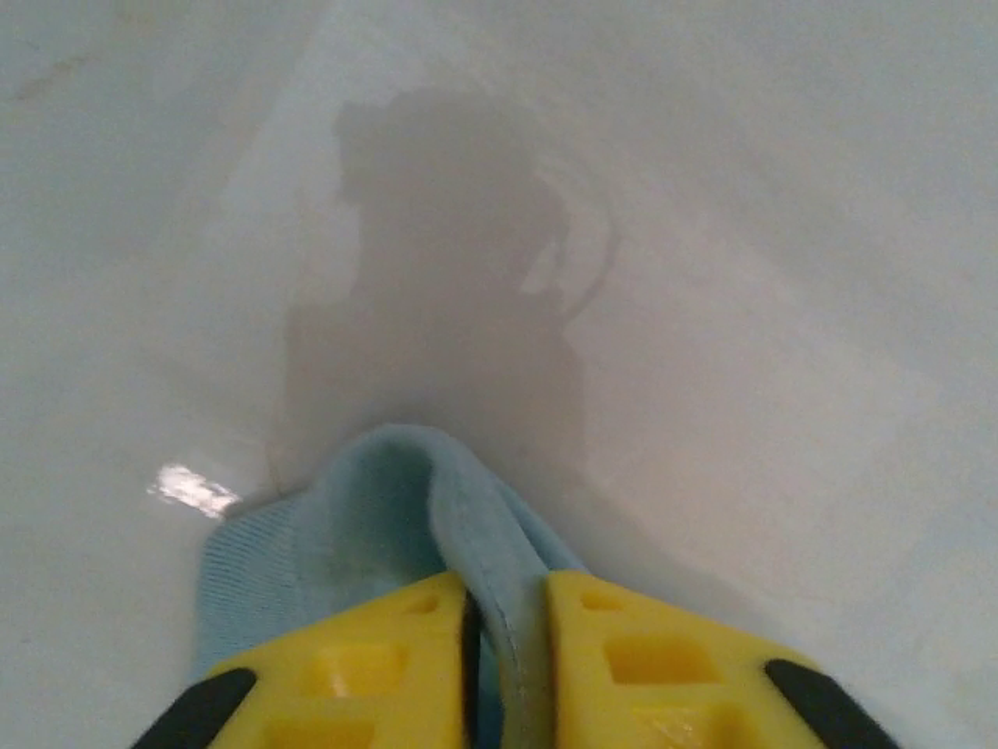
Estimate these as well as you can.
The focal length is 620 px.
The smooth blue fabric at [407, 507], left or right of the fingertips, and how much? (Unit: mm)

17 mm to the left

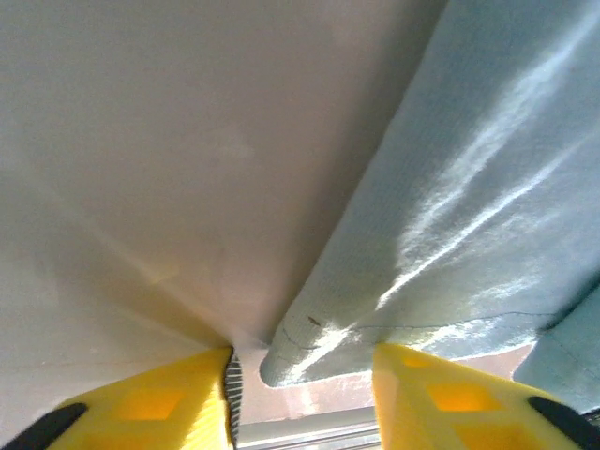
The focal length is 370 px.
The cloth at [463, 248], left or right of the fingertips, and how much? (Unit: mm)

32 mm to the right

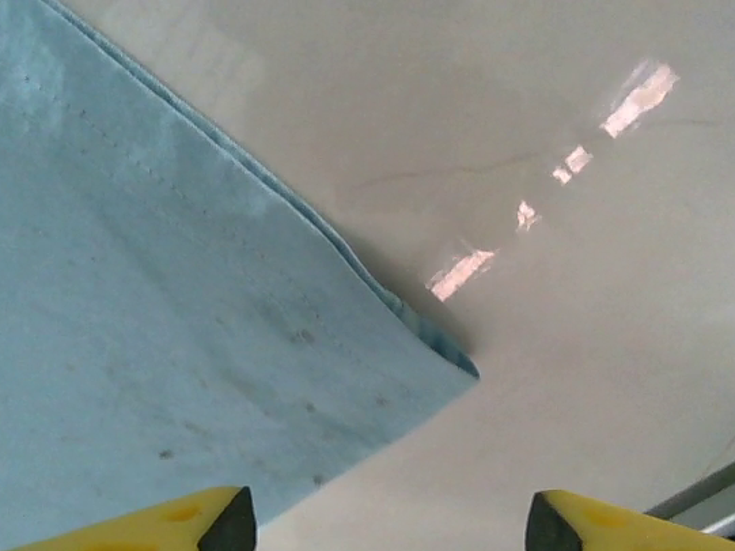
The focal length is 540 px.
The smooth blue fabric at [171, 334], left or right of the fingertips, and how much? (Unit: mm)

56 mm to the left

